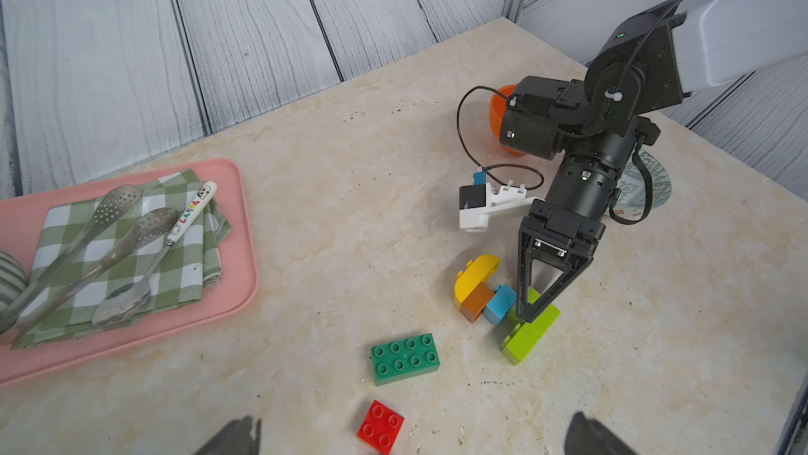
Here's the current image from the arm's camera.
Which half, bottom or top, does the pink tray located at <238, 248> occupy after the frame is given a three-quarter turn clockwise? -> Bottom
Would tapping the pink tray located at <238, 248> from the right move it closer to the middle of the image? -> No
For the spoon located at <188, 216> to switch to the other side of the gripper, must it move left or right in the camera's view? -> Right
